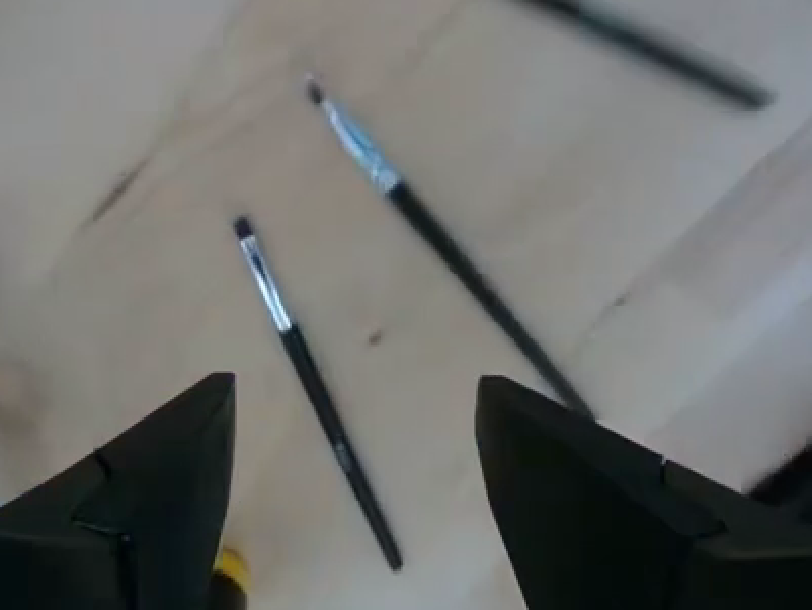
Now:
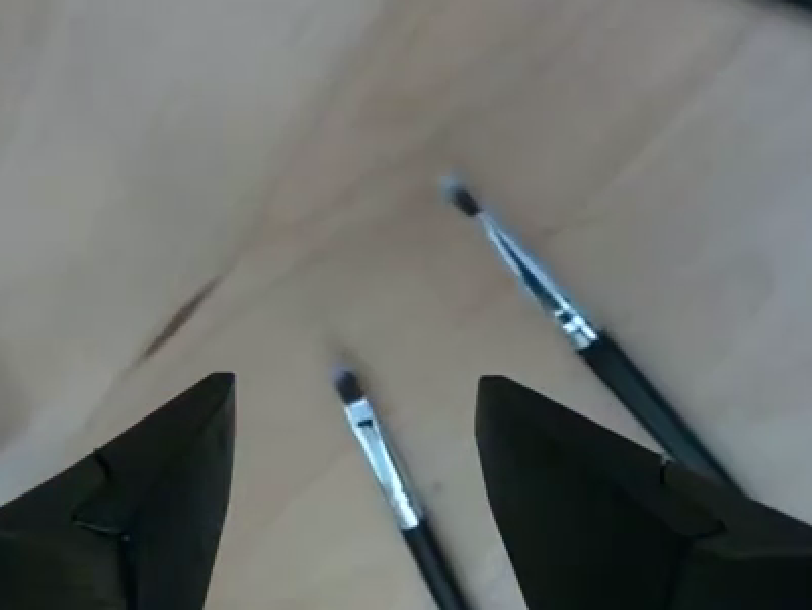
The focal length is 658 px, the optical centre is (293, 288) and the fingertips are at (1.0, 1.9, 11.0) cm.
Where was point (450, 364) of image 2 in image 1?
[310, 211]
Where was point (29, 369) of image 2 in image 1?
[1, 232]
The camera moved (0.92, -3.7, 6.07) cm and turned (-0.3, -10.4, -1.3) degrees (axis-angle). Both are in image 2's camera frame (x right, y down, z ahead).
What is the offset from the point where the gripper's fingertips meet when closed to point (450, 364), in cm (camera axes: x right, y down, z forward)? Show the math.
Match in image 1: (310, 211)
Lens distortion: small
Without the rotation = (310, 211) rotated by (0.3, 10.4, 1.3) degrees = (433, 208)
Parallax in y = 208 − 364 = -156 px
Pixels from centre = 208 − 288 = -80 px
Depth = (focal length × move down − pixels from centre × move ahead) ÷ parallax = (658 × (-3.7) − (-80) × 6.07) ÷ (-156) = (-2434.6 − (-485.6)) ÷ (-156) = -1949 ÷ (-156) = 12.5 cm
Right of the camera = (x − centre x) × depth ÷ focal length = (450 − 293) × 12.5 ÷ 658 = 3.0 cm
Down from the camera = (y − centre y) × depth ÷ focal length = (364 − 288) × 12.5 ÷ 658 = 1.4 cm
From the fingertips = (right, down, depth) − fingertips = (3.0, 1.4, 12.5) − (1.0, 1.9, 11.0) = (2.0, -0.5, 1.5) cm
Between the fingers? no
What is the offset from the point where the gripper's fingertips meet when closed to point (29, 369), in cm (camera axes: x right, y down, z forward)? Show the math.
Match in image 1: (1, 232)
Lens distortion: small
Without the rotation = (1, 232) rotated by (0.3, 10.4, 1.3) degrees = (136, 227)
Parallax in y = 227 − 369 = -142 px
Pixels from centre = 227 − 288 = -61 px
Depth = (focal length × move down − pixels from centre × move ahead) ÷ parallax = (658 × (-3.7) − (-61) × 6.07) ÷ (-142) = (-2434.6 − (-370.27)) ÷ (-142) = -2064.33 ÷ (-142) = 14.5 cm
Right of the camera = (x − centre x) × depth ÷ focal length = (29 − 293) × 14.5 ÷ 658 = -5.8 cm
Down from the camera = (y − centre y) × depth ÷ focal length = (369 − 288) × 14.5 ÷ 658 = 1.8 cm
From the fingertips = (right, down, depth) − fingertips = (-5.8, 1.8, 14.5) − (1.0, 1.9, 11.0) = (-6.8, -0.1, 3.5) cm
Between the fingers? no
